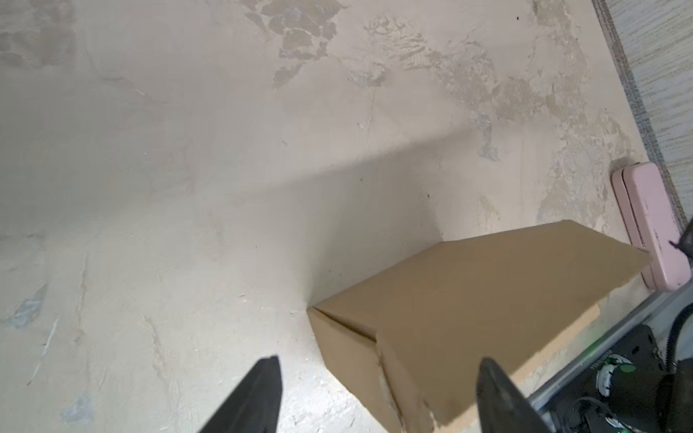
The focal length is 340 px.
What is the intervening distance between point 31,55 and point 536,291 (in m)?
0.375

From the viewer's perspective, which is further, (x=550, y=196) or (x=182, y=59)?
(x=550, y=196)

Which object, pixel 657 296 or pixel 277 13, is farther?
pixel 657 296

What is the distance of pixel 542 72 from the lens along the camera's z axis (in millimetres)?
435

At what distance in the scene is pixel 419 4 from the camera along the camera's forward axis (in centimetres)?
38.1

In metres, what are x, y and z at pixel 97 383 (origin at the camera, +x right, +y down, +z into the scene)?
(-0.166, 0.104, 0.258)

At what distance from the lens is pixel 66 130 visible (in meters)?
0.265

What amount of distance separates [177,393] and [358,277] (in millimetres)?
156

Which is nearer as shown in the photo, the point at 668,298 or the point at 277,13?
the point at 277,13

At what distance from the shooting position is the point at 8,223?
0.825 ft

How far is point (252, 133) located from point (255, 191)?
4.9 cm

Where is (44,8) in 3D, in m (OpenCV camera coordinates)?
(-0.227, -0.149, 0.268)

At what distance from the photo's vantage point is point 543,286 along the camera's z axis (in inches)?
7.13

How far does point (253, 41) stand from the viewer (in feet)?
1.030

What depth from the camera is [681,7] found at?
429 mm

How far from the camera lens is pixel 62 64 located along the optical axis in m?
0.269

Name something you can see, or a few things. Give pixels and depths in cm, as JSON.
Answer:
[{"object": "paper box", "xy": [461, 311], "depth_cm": 19.0}, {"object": "pink case", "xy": [651, 226], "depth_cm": 42.2}]

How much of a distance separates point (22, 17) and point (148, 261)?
0.632ft
